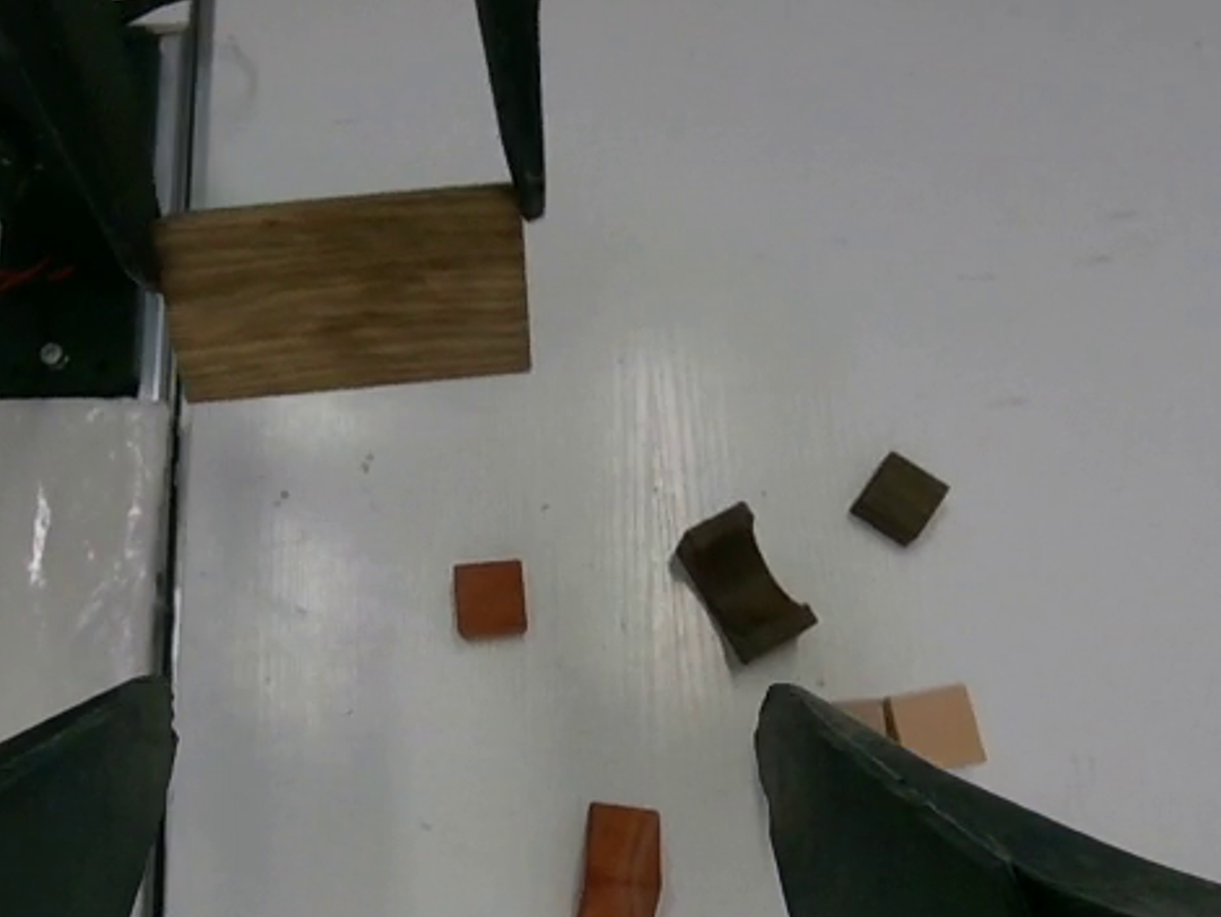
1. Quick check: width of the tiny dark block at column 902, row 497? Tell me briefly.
Looks like 3.0 cm.
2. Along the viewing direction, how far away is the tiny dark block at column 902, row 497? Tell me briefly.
Roughly 44.3 cm.
